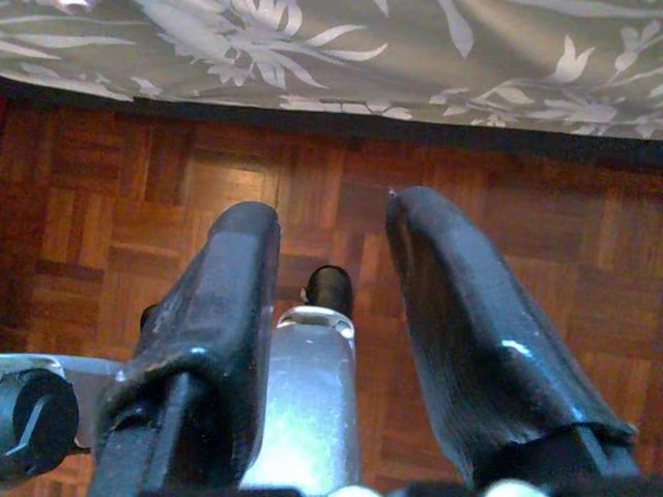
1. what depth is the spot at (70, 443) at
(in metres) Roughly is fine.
Close to 0.35m.
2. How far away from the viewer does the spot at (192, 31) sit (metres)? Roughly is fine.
Close to 0.36m.
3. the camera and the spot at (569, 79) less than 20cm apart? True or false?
false
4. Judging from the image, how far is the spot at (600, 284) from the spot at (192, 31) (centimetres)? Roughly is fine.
Best guess: 68cm.
